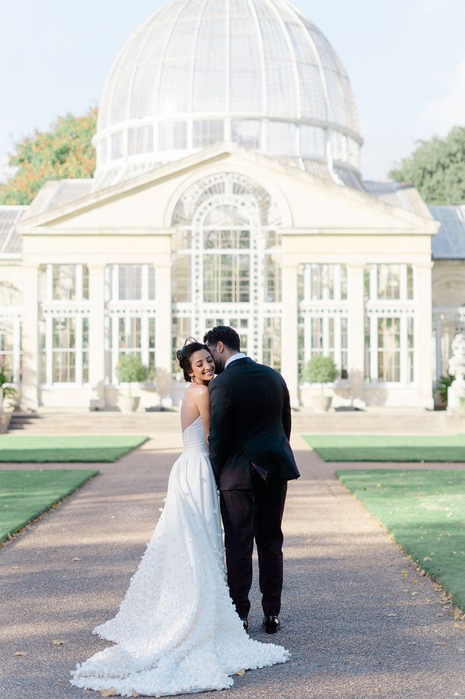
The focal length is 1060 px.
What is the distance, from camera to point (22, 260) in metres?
33.6

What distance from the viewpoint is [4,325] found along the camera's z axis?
3542 centimetres

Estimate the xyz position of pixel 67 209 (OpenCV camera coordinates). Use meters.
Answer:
(-5.01, -4.24, 31.93)

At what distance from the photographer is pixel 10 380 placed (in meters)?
34.6

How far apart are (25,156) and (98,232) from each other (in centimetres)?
2323

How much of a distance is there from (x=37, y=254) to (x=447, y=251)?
46.1 ft

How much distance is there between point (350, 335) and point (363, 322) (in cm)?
60

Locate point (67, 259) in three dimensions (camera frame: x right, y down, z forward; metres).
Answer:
(-5.06, -2.76, 32.27)

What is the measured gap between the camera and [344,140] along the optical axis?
38.5 metres

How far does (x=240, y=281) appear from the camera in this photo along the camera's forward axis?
33247mm

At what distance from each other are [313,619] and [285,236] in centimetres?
2580

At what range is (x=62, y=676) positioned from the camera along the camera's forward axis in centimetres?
563

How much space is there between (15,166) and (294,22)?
68.8 feet

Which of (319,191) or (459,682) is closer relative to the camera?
(459,682)

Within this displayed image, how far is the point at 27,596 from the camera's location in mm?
7599

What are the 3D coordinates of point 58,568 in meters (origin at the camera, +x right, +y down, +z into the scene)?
(-1.44, 1.81, 8.74)

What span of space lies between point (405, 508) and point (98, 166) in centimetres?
3020

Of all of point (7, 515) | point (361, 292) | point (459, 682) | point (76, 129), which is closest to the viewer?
point (459, 682)

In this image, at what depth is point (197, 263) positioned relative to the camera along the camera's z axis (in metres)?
33.0

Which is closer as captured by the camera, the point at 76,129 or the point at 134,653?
the point at 134,653

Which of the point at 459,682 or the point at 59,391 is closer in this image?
the point at 459,682

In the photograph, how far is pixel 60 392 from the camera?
3257 cm

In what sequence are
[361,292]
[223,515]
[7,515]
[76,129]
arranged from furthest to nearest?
[76,129]
[361,292]
[7,515]
[223,515]
